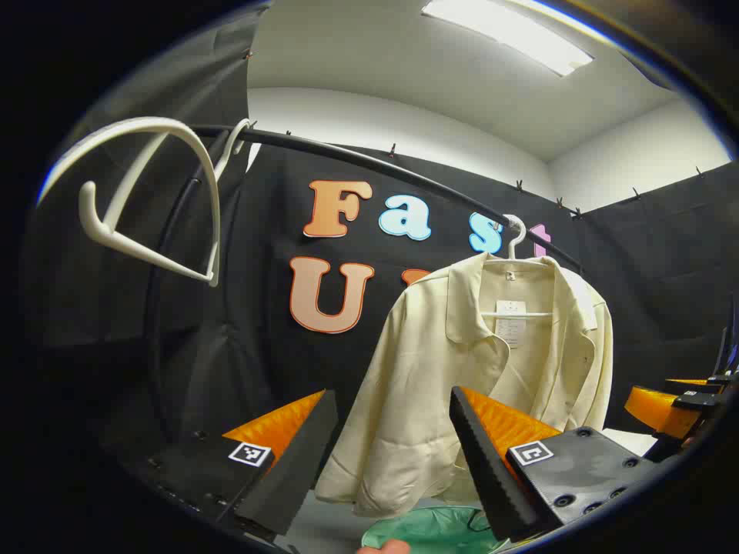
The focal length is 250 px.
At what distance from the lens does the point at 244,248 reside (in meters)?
0.920

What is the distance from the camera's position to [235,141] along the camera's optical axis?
0.709 ft

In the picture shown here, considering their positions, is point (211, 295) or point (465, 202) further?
point (211, 295)

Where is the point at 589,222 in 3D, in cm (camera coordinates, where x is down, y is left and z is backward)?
(-39.8, -134.8, -103.6)

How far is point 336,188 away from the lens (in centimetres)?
101.2

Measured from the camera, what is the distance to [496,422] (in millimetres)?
85

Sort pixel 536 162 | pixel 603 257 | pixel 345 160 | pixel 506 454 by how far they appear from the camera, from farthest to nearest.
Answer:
pixel 536 162
pixel 603 257
pixel 345 160
pixel 506 454

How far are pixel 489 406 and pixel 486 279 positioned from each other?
0.298m

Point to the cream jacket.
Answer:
(471, 385)

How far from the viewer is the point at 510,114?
1320 mm

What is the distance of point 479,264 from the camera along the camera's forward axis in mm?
342

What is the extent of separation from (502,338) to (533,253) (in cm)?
86.3

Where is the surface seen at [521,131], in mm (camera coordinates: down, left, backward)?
(-1471, -1276, -1475)

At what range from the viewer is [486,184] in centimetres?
106.7

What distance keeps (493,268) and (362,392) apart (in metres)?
0.306

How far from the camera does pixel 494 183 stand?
1077mm

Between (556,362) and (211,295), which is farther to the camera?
(211,295)

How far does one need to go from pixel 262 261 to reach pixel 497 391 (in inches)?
36.80
